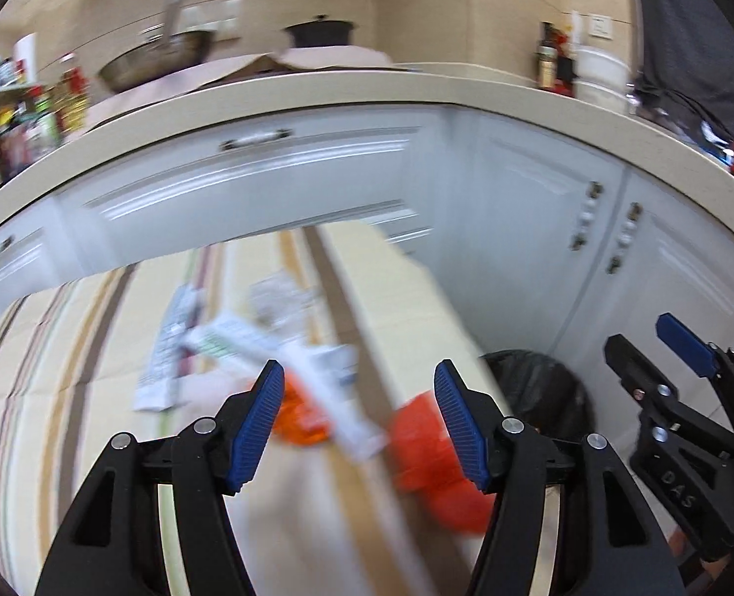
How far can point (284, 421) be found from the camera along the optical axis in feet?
0.574

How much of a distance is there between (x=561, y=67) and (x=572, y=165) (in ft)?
1.629

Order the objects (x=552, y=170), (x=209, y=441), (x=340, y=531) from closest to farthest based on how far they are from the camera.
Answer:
1. (x=209, y=441)
2. (x=340, y=531)
3. (x=552, y=170)

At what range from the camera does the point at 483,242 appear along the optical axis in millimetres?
635

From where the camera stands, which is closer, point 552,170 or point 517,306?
point 552,170

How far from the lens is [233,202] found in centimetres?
48.0

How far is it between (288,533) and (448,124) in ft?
2.352

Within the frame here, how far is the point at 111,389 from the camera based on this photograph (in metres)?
0.200

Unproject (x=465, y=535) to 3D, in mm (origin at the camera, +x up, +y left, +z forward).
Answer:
(-142, -59, 134)

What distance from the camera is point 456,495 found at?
0.127 meters

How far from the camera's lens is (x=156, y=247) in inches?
17.86

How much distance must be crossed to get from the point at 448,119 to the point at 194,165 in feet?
1.698

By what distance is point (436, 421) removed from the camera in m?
0.160

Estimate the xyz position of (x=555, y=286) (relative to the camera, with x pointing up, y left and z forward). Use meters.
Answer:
(0.019, -0.345, 0.482)

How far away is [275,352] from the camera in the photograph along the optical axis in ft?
0.699

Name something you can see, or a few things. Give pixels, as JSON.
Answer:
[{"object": "cream tablecloth", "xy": [88, 367]}]

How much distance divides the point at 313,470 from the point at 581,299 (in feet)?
1.628

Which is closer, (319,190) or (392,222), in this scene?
(319,190)
